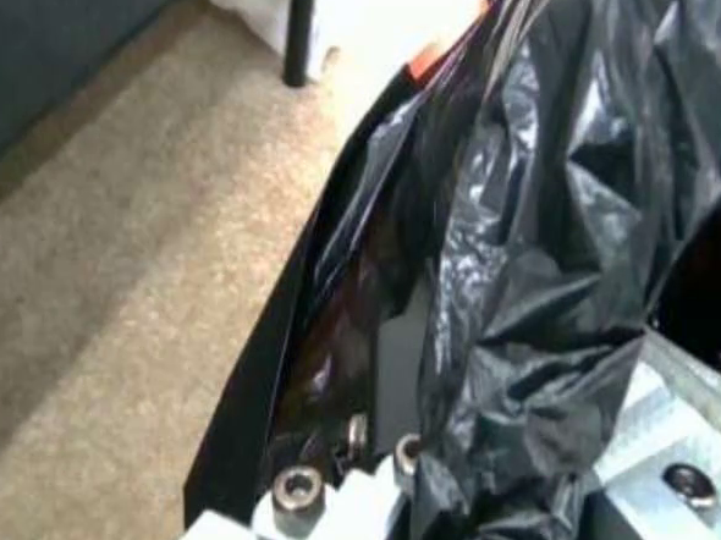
Operator: What distance separates the spot at pixel (105, 75) from the camera? A rough figure will do.
Robot: roughly 0.58 meters
Operator: Please tell me the depth of the spot at pixel (175, 391) as seen from the camera. A rough figure will do.
Robot: roughly 0.45 meters
Operator: Is the spot at pixel (323, 105) or is the spot at pixel (86, 37) the farther one from the camera?
Robot: the spot at pixel (323, 105)
